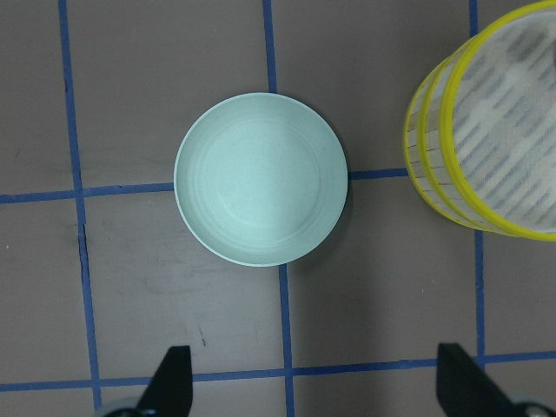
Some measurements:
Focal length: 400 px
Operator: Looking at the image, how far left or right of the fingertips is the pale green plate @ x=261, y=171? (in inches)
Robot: left by 1.4 in
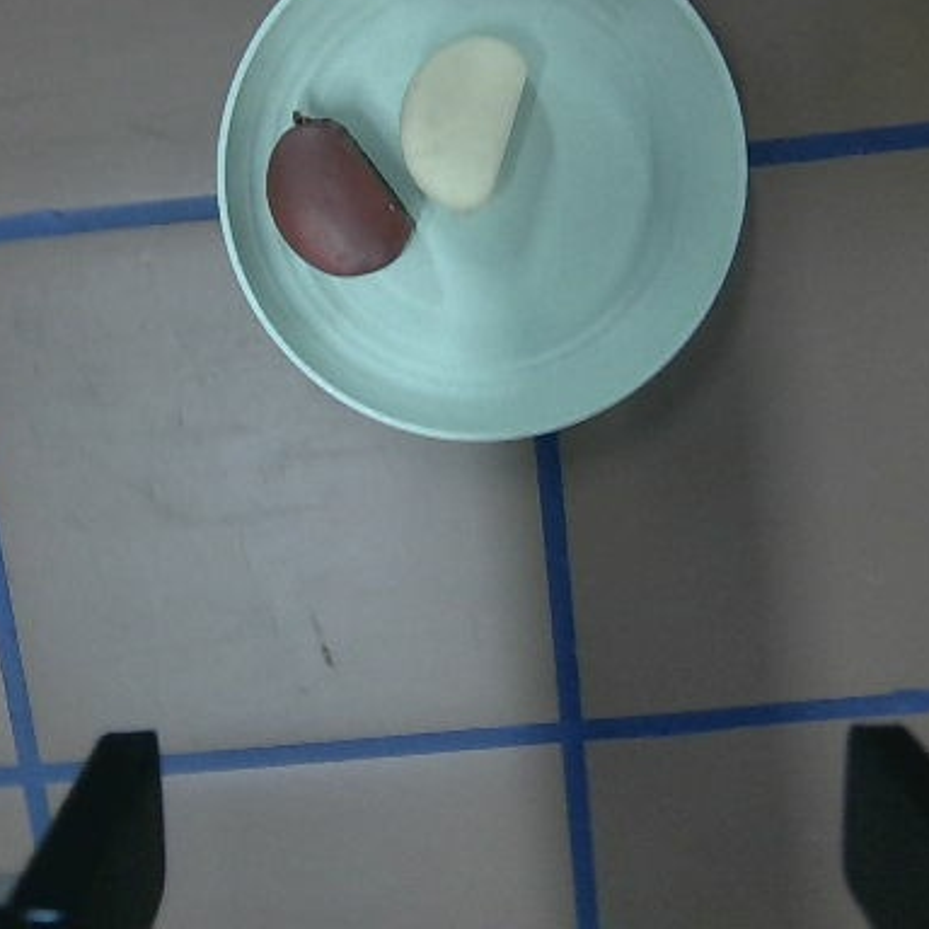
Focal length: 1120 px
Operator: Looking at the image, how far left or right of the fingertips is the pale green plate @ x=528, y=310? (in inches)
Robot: right by 1.4 in
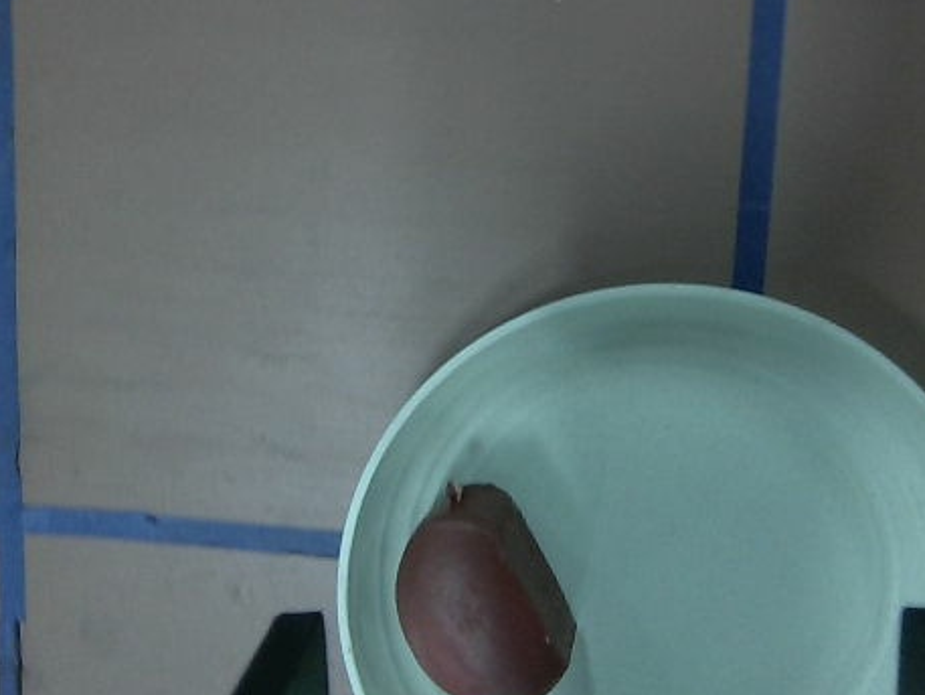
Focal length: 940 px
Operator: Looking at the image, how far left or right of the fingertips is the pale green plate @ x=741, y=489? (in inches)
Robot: right by 2.1 in
